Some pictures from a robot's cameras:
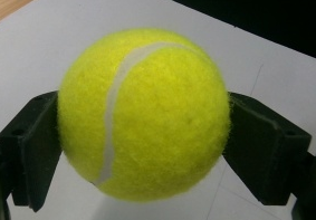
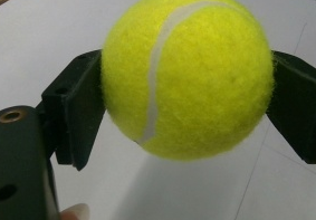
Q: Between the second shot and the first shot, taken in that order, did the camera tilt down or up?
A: up
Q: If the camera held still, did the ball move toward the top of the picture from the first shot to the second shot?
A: yes
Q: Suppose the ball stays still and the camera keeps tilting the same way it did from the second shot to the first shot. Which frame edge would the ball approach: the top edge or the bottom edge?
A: the bottom edge
